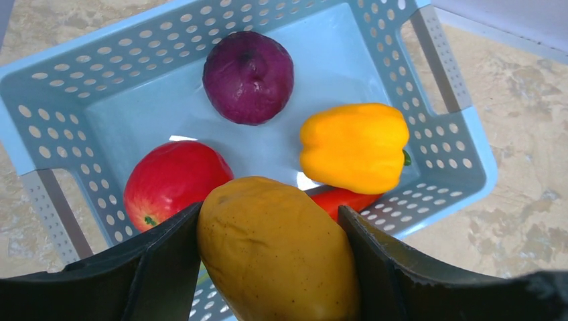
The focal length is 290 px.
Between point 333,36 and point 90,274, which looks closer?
point 90,274

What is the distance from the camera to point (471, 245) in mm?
300

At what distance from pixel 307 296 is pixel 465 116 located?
7.39 inches

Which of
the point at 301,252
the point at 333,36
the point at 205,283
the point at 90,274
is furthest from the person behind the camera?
the point at 333,36

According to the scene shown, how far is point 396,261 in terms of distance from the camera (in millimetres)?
77

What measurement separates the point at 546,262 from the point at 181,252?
38.5 cm

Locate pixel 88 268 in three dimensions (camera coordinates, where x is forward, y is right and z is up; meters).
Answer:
(0.067, -0.047, -0.025)

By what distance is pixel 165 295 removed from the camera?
0.090 metres

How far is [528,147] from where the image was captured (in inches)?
12.01

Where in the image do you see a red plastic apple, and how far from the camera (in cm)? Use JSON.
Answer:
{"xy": [174, 184], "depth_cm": 19.5}

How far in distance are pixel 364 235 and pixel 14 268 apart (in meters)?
0.322

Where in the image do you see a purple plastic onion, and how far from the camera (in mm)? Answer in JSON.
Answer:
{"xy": [248, 77], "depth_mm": 214}

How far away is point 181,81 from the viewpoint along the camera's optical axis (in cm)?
26.5

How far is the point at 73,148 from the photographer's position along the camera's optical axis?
22.0 cm

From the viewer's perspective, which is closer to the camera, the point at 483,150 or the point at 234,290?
the point at 234,290

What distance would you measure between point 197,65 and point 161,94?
4.3cm

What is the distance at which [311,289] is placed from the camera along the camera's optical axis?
0.088 m

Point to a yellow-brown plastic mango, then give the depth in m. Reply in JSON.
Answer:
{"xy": [278, 254], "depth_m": 0.093}

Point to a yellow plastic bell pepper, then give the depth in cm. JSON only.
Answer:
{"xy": [355, 147], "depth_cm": 21.6}

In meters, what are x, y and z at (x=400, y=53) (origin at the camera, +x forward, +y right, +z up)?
(0.243, 0.096, 0.091)

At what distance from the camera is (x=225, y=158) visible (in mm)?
271
